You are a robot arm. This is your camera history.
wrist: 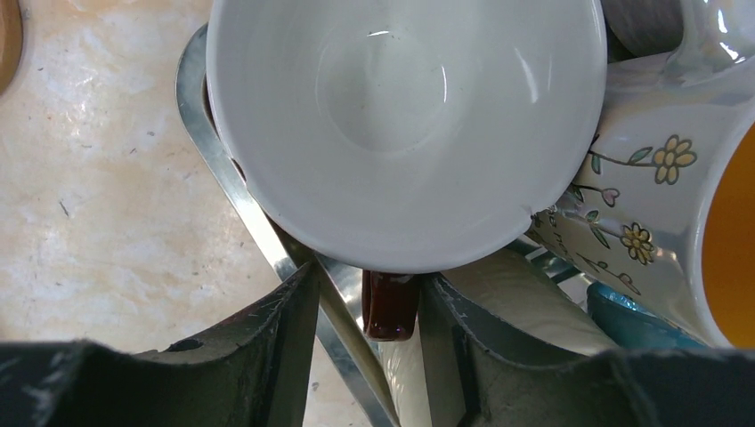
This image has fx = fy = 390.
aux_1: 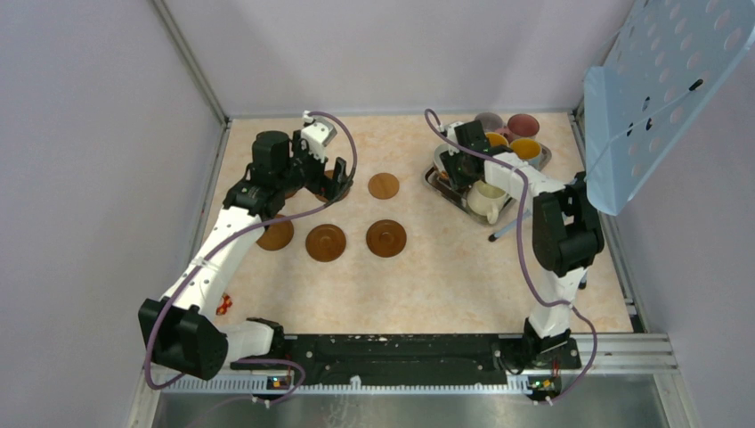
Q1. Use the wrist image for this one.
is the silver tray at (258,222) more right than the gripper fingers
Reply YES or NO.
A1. NO

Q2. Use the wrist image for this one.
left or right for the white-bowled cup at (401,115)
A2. right

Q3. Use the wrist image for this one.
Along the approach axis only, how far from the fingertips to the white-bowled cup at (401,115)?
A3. 0.044 m

